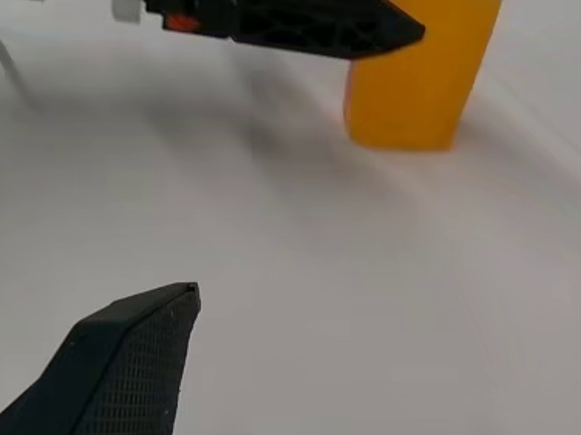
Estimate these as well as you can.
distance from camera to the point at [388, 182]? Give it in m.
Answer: 0.276 meters
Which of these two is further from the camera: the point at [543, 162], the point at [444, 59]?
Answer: the point at [543, 162]
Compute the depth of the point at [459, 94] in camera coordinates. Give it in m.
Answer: 0.274 meters
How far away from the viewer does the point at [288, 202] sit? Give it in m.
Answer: 0.258 meters
